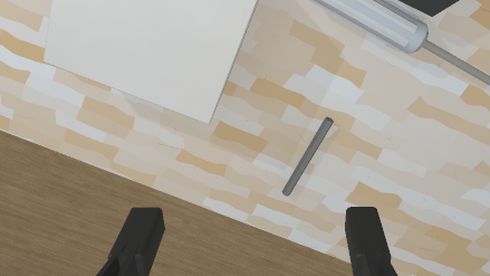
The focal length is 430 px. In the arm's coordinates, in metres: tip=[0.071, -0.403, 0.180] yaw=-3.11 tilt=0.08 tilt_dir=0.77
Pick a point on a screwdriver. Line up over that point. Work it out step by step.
Screwdriver: at (378, 17)
Spot straight below the gripper: (282, 57)
Offset right in the picture: about 0.056 m
Offset up in the picture: about 0.035 m
Picture right, in the arm's axes = (cos(yaw), sin(yaw)) = (cos(-3.11), sin(-3.11)) = (-1.000, -0.032)
Picture up, in the arm's axes = (-sin(yaw), cos(yaw)) = (0.032, -1.000)
Move = offset right * picture right + offset up * picture up = 0.056 * (-1.000, -0.032) + 0.035 * (0.032, -1.000) = (-0.055, -0.037) m
New position = tip + move = (0.071, -0.403) + (-0.055, -0.037) = (0.016, -0.440) m
Length of the move = sqrt((-0.055)^2 + (-0.037)^2) = 0.066 m
Lined up already (within 0.02 m)? 0.066 >= 0.02, so no
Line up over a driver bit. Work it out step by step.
Driver bit: at (307, 155)
Spot straight below the gripper: (282, 57)
Offset right in the picture: about 0.019 m
Offset up in the picture: about -0.073 m
Picture right, in the arm's axes = (cos(yaw), sin(yaw)) = (cos(-3.11), sin(-3.11)) = (-1.000, -0.032)
Picture up, in the arm's axes = (-sin(yaw), cos(yaw)) = (0.032, -1.000)
Move = offset right * picture right + offset up * picture up = 0.019 * (-1.000, -0.032) + (-0.073) * (0.032, -1.000) = (-0.021, 0.072) m
New position = tip + move = (0.071, -0.403) + (-0.021, 0.072) = (0.050, -0.331) m
Length of the move = sqrt((-0.021)^2 + 0.072^2) = 0.075 m
Lined up already (within 0.02 m)? 0.075 >= 0.02, so no
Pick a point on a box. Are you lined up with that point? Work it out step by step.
Box: at (147, 7)
Spot straight below the gripper: (282, 57)
Offset right in the picture: about -0.068 m
Offset up in the picture: about 0.043 m
Picture right, in the arm's axes = (cos(yaw), sin(yaw)) = (cos(-3.11), sin(-3.11)) = (-1.000, -0.032)
Picture up, in the arm's axes = (-sin(yaw), cos(yaw)) = (0.032, -1.000)
Move = offset right * picture right + offset up * picture up = -0.068 * (-1.000, -0.032) + 0.043 * (0.032, -1.000) = (0.069, -0.041) m
New position = tip + move = (0.071, -0.403) + (0.069, -0.041) = (0.140, -0.444) m
Length of the move = sqrt(0.069^2 + (-0.041)^2) = 0.080 m
Lined up (within 0.02 m)? 0.080 >= 0.02, so no
